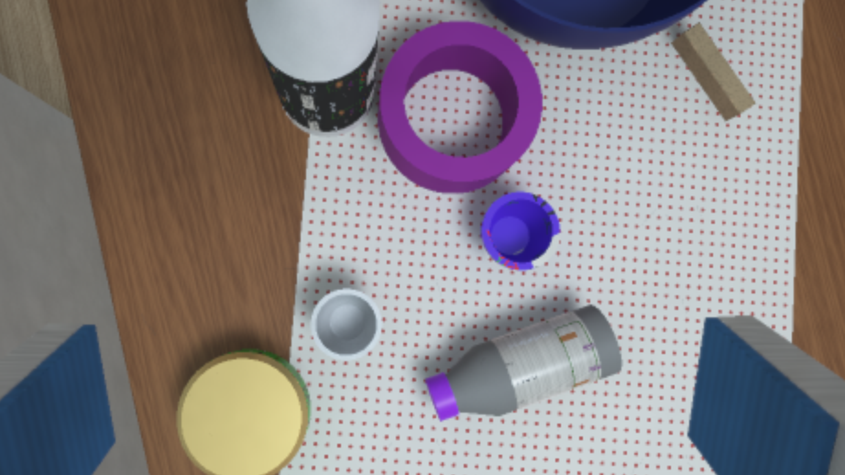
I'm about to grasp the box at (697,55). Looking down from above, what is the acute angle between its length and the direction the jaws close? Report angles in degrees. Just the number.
57
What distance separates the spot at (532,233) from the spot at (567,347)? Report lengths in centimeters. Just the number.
9
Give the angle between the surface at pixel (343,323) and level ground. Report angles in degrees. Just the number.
1
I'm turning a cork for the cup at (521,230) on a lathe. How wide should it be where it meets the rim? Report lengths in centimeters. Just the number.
4
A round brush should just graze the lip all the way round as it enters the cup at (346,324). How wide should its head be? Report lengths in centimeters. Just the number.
4
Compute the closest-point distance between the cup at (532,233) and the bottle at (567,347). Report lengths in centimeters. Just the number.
4
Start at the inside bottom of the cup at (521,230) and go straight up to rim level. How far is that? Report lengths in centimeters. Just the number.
3
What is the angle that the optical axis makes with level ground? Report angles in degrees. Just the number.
82
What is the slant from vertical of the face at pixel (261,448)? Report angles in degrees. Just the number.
90
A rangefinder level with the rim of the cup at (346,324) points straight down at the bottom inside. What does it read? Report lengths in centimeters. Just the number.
4
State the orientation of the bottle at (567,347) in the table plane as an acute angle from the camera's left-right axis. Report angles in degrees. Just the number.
19
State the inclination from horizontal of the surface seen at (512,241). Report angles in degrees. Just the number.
1
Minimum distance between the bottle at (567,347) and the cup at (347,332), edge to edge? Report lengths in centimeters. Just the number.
4
